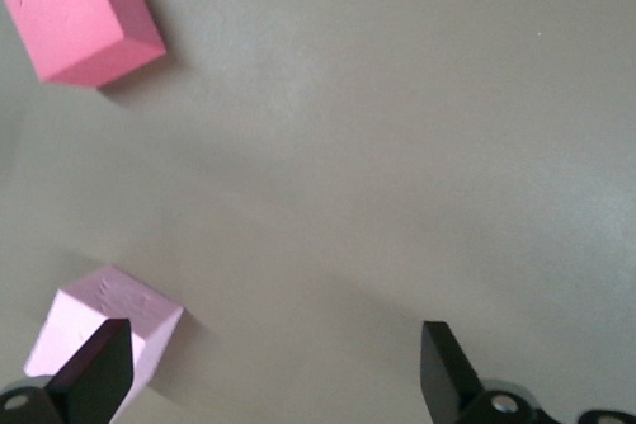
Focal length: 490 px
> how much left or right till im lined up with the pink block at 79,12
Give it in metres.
About 0.122 metres left.
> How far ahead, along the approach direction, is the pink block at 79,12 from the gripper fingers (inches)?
Still 5.2 inches.
